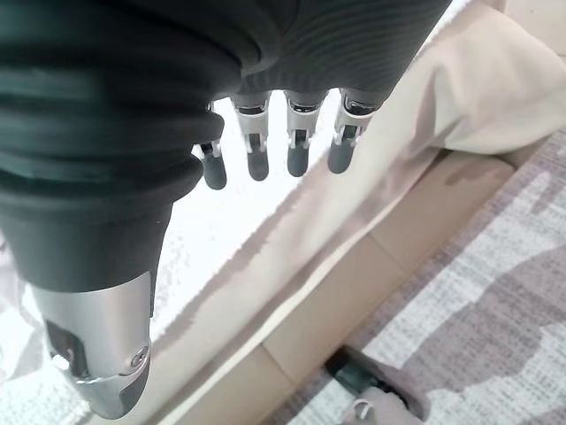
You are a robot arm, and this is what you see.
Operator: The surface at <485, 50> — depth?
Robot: 11.3 inches
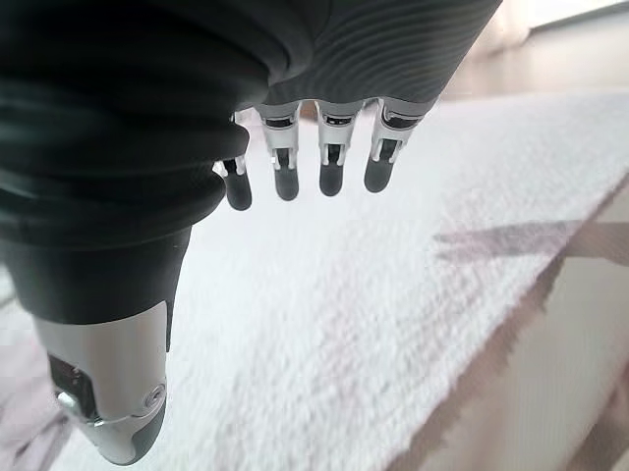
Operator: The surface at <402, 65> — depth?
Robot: 3.3 inches
